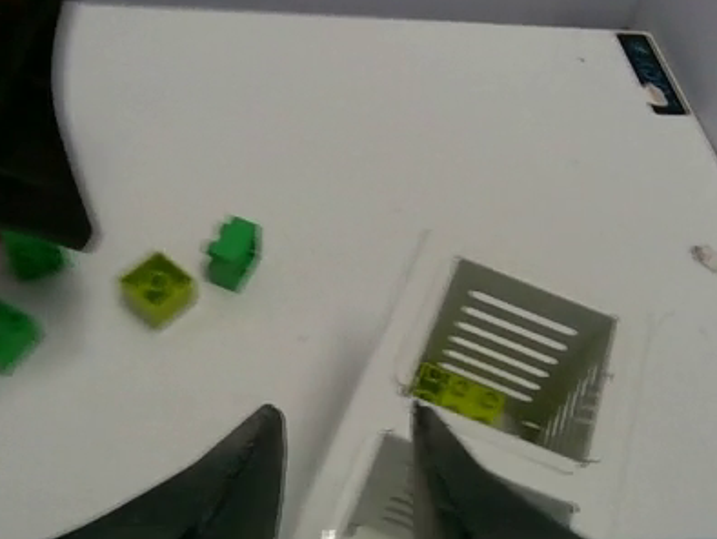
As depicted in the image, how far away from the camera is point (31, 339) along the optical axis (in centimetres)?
39.6

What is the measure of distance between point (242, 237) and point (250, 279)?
3.3 cm

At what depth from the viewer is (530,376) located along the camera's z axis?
354mm

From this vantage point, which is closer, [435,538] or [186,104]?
[435,538]

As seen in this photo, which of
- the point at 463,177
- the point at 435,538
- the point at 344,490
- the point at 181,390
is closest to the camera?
the point at 435,538

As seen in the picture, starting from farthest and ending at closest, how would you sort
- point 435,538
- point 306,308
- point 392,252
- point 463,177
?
point 463,177
point 392,252
point 306,308
point 435,538

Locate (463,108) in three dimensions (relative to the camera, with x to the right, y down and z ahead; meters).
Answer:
(0.084, -0.127, 0.582)

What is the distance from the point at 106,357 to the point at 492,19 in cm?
49.7

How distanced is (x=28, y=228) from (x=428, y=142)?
1.045 ft

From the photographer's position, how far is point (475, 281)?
1.049 feet

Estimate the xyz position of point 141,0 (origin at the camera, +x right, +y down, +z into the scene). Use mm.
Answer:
(-187, -230, 642)

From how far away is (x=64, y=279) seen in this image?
432mm

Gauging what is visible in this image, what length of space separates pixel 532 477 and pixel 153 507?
19.0 centimetres

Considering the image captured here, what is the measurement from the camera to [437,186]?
523mm

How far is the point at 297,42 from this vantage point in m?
0.601

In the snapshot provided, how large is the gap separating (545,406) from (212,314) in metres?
0.202

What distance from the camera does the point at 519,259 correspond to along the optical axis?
492mm

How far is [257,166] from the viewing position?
511mm

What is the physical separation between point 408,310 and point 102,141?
0.307m

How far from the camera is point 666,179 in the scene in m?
0.565

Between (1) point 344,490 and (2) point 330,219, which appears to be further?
(2) point 330,219

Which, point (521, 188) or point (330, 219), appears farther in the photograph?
point (521, 188)

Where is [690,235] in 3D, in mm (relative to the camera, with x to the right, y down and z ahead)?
(248, -25, 530)
